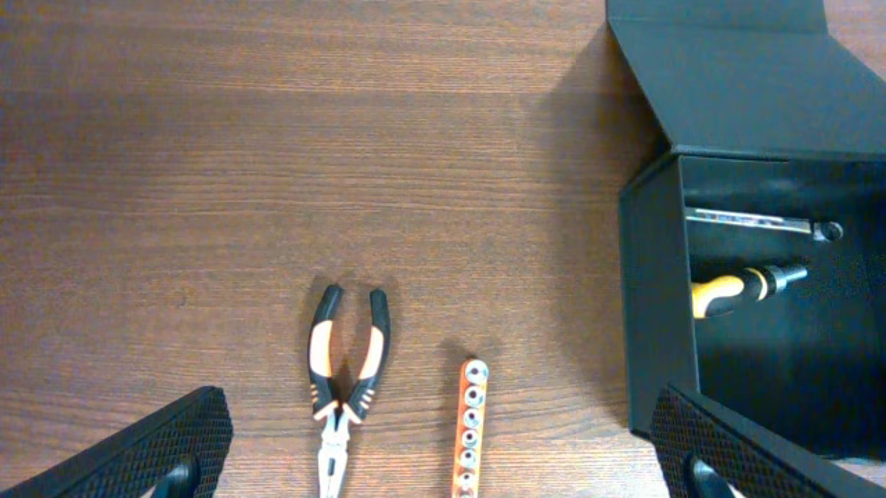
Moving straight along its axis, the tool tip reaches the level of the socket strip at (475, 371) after 17.0cm.
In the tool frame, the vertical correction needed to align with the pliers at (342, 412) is 16.0cm down.
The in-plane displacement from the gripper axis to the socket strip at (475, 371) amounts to 2.2cm to the right and 13.9cm down.
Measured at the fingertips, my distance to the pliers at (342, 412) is 23.1cm.
